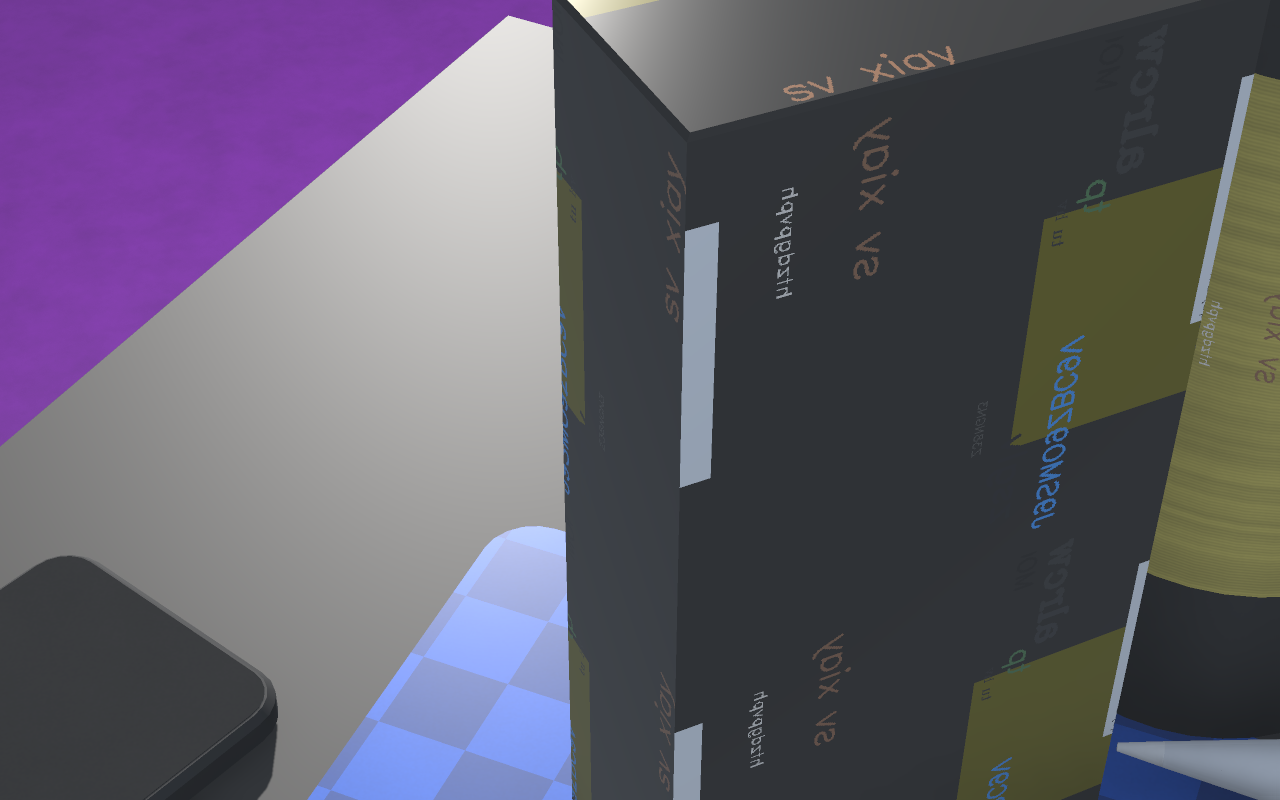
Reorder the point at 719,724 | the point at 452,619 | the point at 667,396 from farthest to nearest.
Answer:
the point at 452,619, the point at 719,724, the point at 667,396

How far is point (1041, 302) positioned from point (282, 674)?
0.668 feet

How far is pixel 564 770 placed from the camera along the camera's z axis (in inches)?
16.57

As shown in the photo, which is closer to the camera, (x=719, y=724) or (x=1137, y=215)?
(x=1137, y=215)

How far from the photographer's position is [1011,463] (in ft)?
1.053

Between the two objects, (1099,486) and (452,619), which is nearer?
(1099,486)

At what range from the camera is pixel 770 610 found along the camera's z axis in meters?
0.316

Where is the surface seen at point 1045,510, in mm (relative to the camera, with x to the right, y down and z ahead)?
(63, 17, 332)

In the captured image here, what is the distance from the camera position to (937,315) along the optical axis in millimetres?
294

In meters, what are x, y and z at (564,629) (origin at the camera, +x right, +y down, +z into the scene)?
(-0.016, 0.049, 0.451)

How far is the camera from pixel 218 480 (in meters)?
0.488

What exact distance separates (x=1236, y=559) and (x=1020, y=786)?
0.062 metres

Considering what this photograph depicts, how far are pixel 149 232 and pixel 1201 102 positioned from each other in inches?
74.67

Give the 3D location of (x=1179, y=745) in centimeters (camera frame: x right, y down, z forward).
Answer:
(10.4, 6.7, 41.2)

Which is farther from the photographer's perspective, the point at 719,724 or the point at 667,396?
the point at 719,724

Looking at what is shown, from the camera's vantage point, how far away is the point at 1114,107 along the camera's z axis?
0.936 ft

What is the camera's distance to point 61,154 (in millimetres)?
2208

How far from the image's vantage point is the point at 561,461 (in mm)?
493

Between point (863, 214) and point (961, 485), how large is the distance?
0.195 feet

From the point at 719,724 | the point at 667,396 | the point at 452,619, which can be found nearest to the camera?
the point at 667,396

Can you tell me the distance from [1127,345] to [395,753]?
0.591ft

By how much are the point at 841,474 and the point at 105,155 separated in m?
2.007

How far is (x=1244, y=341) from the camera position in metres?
0.367
